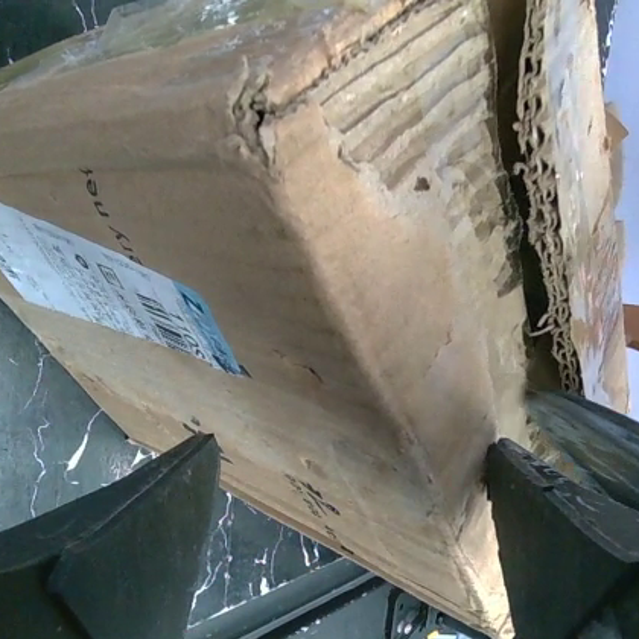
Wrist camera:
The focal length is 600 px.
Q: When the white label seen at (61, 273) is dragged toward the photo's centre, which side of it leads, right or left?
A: right
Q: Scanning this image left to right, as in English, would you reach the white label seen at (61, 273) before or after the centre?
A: before
